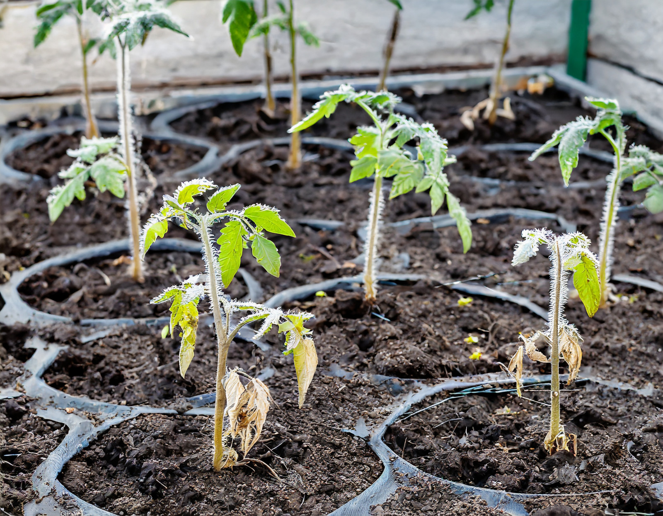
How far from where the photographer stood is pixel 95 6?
89.0 inches

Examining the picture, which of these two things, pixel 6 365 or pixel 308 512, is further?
pixel 6 365

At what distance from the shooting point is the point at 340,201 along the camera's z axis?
3.26 meters

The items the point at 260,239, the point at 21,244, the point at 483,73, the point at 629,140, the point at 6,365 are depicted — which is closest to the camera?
the point at 260,239

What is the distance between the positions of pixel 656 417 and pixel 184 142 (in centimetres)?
279

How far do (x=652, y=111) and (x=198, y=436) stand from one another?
3575 mm

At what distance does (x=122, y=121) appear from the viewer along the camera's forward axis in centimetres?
234

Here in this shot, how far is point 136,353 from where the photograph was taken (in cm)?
217

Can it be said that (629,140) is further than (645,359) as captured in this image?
Yes

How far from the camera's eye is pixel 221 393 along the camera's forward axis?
1.56m

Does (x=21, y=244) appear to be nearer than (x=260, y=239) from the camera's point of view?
No

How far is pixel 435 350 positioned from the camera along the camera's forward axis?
7.08 ft

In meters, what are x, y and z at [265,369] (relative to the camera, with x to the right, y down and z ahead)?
(-0.20, 0.34, 2.05)

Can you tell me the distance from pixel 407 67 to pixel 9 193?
9.70 ft

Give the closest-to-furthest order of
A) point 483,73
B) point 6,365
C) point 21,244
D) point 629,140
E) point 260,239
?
point 260,239 → point 6,365 → point 21,244 → point 629,140 → point 483,73

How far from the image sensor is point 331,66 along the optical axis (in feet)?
16.2

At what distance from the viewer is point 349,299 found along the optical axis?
2336mm

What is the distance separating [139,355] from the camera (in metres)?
2.16

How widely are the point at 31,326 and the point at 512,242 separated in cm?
189

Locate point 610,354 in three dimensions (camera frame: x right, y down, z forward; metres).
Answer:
(0.88, 0.31, 2.14)

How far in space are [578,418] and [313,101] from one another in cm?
309

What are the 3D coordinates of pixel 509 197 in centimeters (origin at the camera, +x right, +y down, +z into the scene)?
(85, -29, 324)

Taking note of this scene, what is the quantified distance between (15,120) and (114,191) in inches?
94.9
